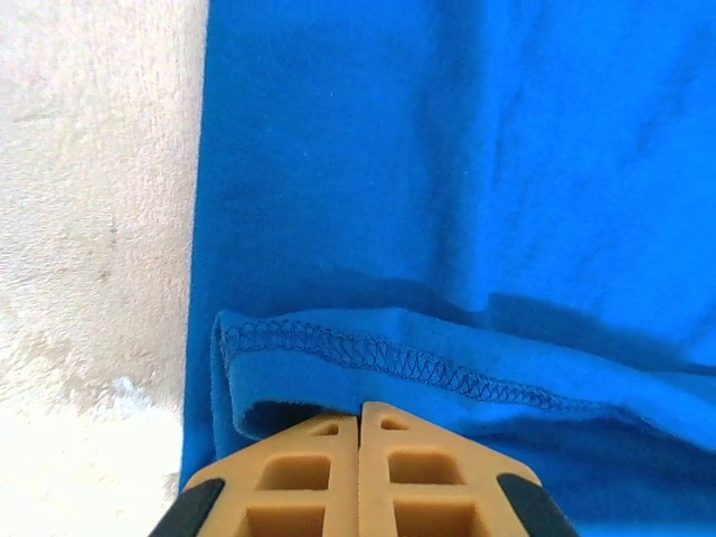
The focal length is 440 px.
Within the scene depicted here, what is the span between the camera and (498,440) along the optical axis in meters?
0.114

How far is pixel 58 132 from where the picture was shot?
10.1 centimetres

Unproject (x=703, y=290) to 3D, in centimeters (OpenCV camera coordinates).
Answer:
(10.2, 0.7, 12.6)

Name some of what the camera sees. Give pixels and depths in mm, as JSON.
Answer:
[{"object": "stitched hem", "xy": [369, 358], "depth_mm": 97}]

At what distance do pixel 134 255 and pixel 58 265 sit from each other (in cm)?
1.8

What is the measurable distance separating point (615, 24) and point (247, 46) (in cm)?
9.5

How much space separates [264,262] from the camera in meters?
0.107

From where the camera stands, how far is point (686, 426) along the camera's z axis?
11.2 centimetres

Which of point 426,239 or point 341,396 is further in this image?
point 426,239

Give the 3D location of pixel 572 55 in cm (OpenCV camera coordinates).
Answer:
(5.7, -5.5, 11.3)

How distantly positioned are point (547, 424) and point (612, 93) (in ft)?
0.296

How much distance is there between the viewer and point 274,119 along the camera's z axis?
0.104 meters

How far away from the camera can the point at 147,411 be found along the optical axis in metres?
0.113

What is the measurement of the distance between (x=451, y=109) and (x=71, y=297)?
0.104m

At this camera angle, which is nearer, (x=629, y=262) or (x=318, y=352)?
(x=318, y=352)

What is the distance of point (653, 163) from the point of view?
0.120 meters

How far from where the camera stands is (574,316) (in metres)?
0.122
